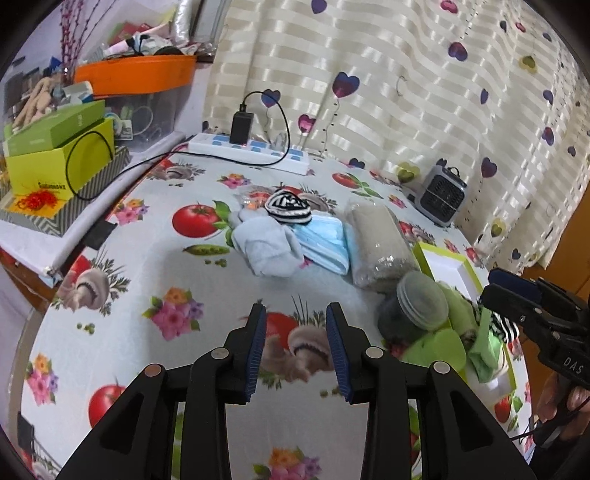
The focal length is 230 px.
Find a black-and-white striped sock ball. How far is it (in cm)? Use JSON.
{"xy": [290, 207], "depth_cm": 26.8}
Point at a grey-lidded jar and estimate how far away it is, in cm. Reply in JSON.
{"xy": [420, 303], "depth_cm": 20.1}
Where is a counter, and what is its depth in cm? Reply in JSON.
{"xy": [148, 259], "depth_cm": 21.7}
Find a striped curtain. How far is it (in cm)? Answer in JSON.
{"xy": [406, 74], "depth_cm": 35.7}
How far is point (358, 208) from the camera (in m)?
0.303
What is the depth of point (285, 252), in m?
0.234
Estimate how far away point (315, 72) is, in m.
0.391
